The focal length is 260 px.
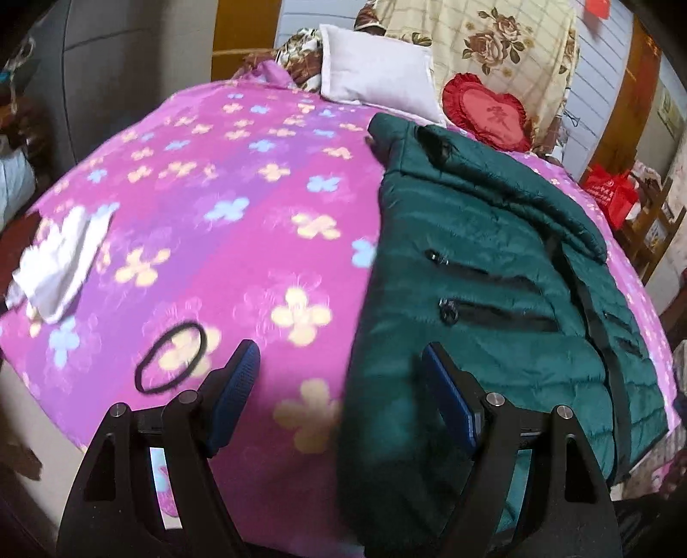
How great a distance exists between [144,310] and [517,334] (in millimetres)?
256

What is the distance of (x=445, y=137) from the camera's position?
0.864 feet

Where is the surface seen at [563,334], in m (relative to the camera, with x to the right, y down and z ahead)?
(0.179, 0.043, 0.152)

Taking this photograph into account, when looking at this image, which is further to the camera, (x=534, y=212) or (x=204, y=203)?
(x=534, y=212)

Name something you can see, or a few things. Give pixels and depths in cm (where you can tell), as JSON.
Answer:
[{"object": "dark green quilted jacket", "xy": [485, 275], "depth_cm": 18.6}, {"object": "white pillow", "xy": [378, 73], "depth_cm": 61.8}, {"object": "pink flowered bedspread", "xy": [240, 241], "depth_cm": 20.3}, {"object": "black hair band", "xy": [169, 365]}, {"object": "red heart cushion", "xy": [489, 111], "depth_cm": 80.3}, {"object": "white cloth", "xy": [60, 262]}]

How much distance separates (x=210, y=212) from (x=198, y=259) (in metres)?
0.064

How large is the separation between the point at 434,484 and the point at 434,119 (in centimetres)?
92.5

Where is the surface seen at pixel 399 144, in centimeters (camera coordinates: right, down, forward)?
(7.5, -17.4, 29.9)

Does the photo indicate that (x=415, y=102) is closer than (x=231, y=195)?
No

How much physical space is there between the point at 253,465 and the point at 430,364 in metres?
0.099

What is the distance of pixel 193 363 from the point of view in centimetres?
13.2

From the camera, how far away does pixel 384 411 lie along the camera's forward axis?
0.113m

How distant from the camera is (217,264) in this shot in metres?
0.183

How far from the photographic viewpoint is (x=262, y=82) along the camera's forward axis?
2.120 ft

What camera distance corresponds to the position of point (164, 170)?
0.864 ft

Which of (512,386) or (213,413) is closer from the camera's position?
(213,413)

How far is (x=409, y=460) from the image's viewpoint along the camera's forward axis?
95 millimetres

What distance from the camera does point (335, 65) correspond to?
61.1cm
